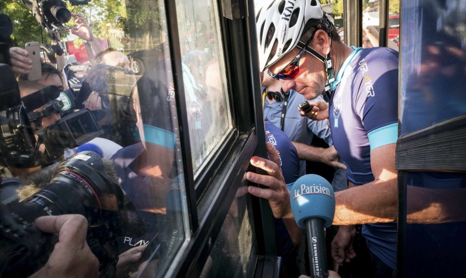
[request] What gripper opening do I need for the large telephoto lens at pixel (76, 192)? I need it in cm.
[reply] 10.5
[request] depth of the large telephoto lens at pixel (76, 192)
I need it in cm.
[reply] 82.3
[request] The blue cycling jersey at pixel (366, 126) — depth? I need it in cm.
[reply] 143.7
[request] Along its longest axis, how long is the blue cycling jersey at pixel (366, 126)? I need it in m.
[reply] 0.581
